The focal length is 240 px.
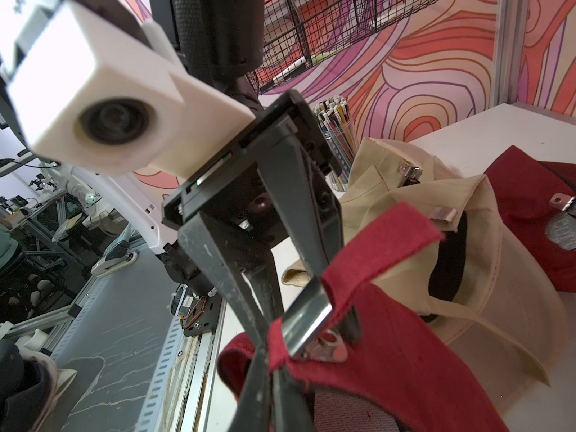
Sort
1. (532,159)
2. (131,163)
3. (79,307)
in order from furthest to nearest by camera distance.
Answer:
(79,307) > (532,159) > (131,163)

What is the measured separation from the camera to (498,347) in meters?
0.25

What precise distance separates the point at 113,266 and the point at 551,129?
3.698ft

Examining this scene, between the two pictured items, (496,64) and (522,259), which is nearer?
(522,259)

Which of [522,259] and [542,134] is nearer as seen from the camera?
[522,259]

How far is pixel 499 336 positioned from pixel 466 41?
2.015ft

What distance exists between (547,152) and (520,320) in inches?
14.39

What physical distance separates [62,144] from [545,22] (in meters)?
0.79

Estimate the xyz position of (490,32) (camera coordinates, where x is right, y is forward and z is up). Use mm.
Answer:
(449, 564, 380)

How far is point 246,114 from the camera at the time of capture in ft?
0.40

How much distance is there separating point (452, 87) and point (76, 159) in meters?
0.78

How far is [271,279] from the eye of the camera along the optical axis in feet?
0.41

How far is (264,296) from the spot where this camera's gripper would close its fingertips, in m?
0.03

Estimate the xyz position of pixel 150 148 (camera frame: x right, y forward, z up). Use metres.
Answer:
(-0.050, 0.085, 0.023)

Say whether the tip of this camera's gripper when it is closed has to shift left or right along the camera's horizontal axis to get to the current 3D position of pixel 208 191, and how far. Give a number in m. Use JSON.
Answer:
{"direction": "left", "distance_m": 0.038}

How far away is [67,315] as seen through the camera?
0.64 meters

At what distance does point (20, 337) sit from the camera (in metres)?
0.66

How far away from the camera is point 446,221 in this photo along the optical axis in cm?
22.6

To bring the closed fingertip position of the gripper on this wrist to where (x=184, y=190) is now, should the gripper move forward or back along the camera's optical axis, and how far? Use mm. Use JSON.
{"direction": "forward", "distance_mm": 43}

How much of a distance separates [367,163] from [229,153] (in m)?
0.40

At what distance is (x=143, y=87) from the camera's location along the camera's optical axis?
6.6 cm

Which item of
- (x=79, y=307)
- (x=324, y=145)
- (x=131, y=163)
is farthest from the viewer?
(x=79, y=307)

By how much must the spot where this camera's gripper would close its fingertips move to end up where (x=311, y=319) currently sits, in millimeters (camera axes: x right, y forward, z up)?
(13, -13, 18)

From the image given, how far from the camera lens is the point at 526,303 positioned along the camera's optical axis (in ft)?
0.81

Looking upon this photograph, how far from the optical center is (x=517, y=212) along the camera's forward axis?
1.129ft

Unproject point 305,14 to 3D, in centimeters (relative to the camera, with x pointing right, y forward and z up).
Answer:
(3.5, 50.0, 38.8)

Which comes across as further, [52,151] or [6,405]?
[6,405]
